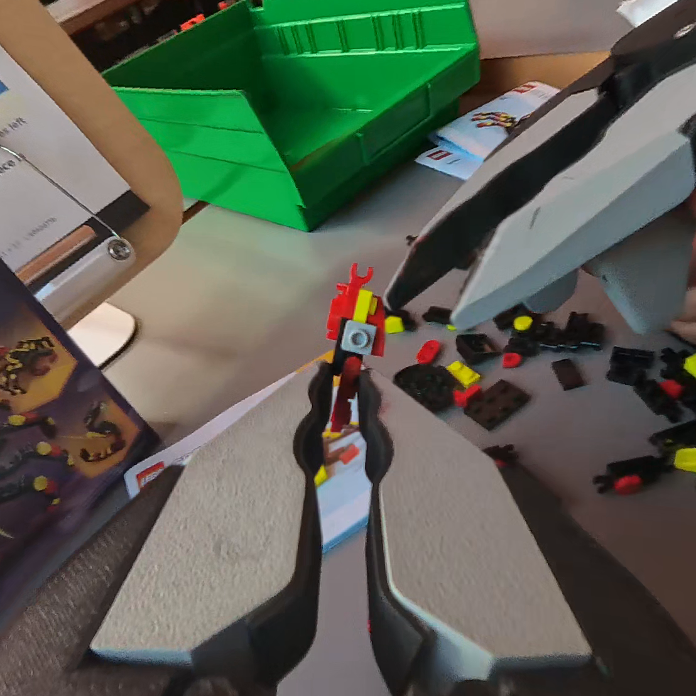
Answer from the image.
Point (183, 619) sits 6.3 cm from the camera.
The green bin located at (318, 121) sits 56.9 cm from the camera.
The camera is separated from the worktop located at (240, 296) by 35.9 cm.
Of point (494, 208) and point (268, 66), the more remote from the camera is point (268, 66).
The estimated depth of point (535, 589) from the camera is 6.8 cm.
Of point (537, 164) and point (482, 592), the camera is farther from point (537, 164).
From the worktop located at (240, 296) to the green bin located at (318, 121) it is 29.2 cm.
